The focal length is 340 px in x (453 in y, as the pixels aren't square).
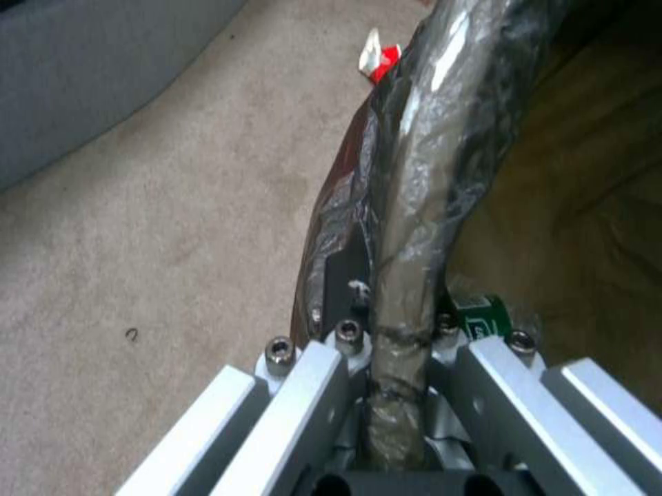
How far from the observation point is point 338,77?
0.75 metres

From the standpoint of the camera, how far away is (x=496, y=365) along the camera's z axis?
0.285 ft

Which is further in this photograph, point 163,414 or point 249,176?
point 249,176

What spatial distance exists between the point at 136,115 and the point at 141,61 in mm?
75

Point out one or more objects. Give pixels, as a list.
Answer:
- green-labelled bottle (483,311)

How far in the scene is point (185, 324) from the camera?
0.44 meters

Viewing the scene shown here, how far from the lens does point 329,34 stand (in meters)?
0.84

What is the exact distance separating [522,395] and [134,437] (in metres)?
0.41

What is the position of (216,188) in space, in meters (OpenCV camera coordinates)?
(-0.189, -0.077, 0.562)

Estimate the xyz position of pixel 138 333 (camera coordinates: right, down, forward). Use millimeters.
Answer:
(-245, 81, 425)

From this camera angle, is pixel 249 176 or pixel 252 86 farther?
pixel 252 86

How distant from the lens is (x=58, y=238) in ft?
1.57

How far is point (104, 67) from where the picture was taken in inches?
21.46

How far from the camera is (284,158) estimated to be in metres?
0.61

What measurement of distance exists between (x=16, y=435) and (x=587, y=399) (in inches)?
19.40

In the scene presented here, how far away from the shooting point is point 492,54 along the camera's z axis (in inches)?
3.64

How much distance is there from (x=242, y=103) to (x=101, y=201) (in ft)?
0.96

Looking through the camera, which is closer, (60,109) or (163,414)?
(163,414)
